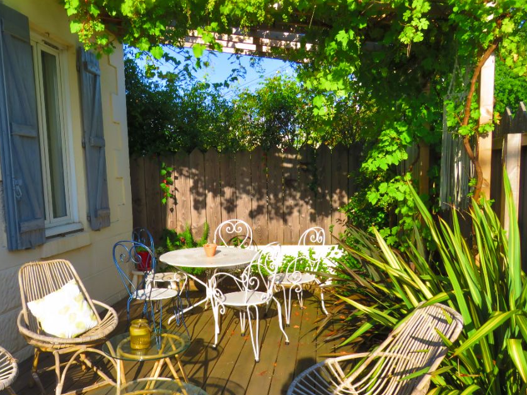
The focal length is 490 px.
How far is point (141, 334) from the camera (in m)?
2.607
